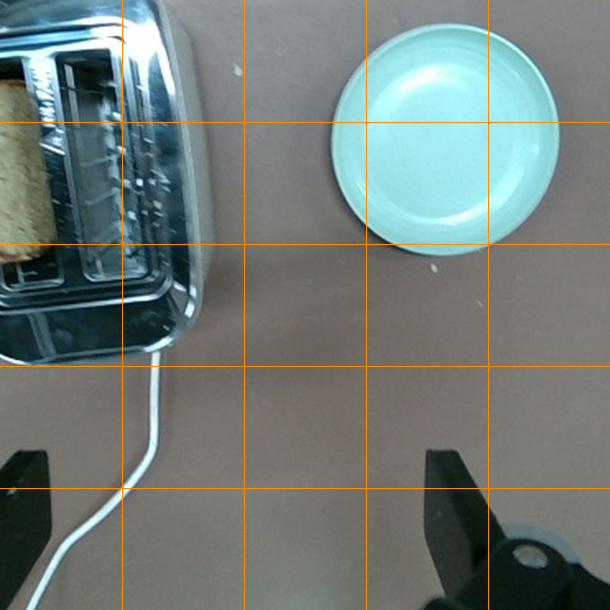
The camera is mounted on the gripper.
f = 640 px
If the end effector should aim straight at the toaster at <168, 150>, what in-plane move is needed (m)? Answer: left 0.057 m; up 0.086 m
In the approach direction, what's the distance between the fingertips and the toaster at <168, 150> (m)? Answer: 0.229 m
